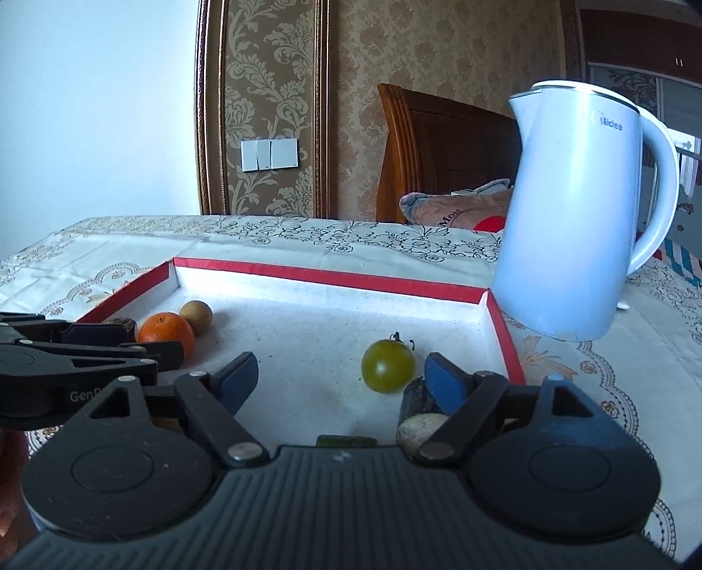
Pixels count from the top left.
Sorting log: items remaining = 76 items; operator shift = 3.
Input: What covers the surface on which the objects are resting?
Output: A white patterned tablecloth.
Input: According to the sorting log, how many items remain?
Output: There are 76 items remaining.
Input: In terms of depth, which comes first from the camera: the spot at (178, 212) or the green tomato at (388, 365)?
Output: The green tomato at (388, 365)
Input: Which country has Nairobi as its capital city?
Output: Nairobi is the capital city of Kenya.
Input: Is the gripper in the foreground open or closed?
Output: It is open.
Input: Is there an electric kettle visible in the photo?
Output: Yes, an electric kettle is visible on the right.
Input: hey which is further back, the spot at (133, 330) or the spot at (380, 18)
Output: The spot at (380, 18)
